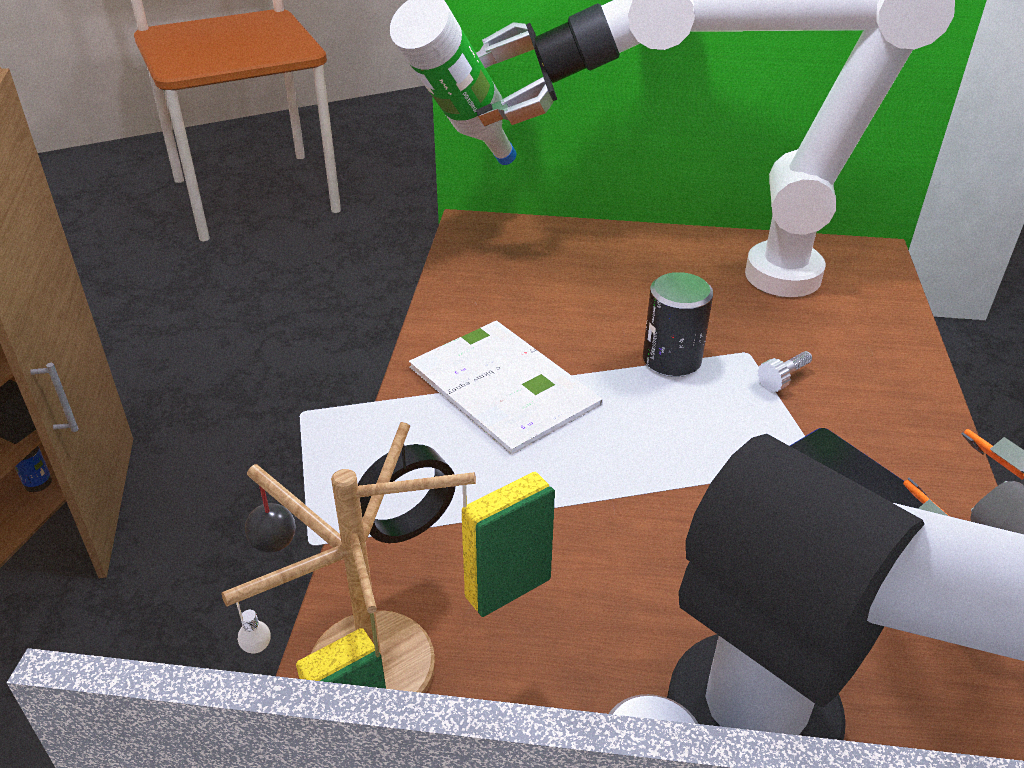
Q: Which one's nearer, the book at (x=505, y=386) or the sponge at (x=507, y=542)?
A: the sponge
Q: Does the bulb at (x=253, y=633) sit beyond the 30 centimetres mark from the camera?
A: Yes
Q: does the camera sit more than 50 centimetres from the ball at (x=270, y=528)
A: Yes
Q: what depth is the spot at (x=496, y=378) at
Give it in cm.
A: 115.3 centimetres or so.
Q: How far from the camera would you say the spot at (x=845, y=636) is? Give it in cm.
A: About 60.9 centimetres.
Q: Need depth of the spot at (x=543, y=395) from the camera. Give it in cm.
A: It's roughly 112.9 centimetres from the lens.
Q: What depth would a depth sensor at the camera report for the spot at (x=263, y=140)? Give it in cm.
A: Close to 313.7 centimetres.
Q: Length of the straight line joining the bulb at (x=253, y=633) and the book at (x=505, y=386)? Give it in cm.
A: 49.6 centimetres
